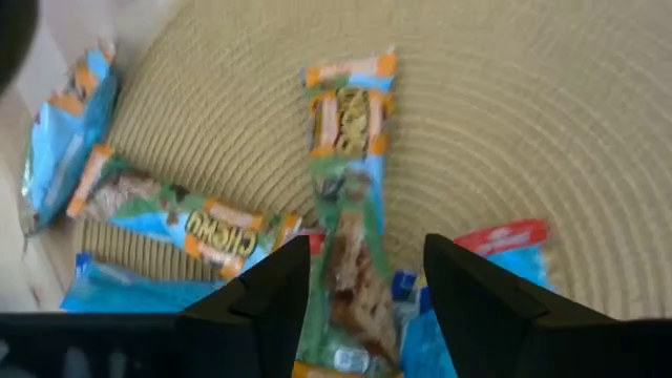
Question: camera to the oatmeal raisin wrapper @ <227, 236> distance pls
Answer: 151 mm

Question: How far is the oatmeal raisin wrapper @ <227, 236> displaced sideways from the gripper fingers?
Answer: 60 mm to the left

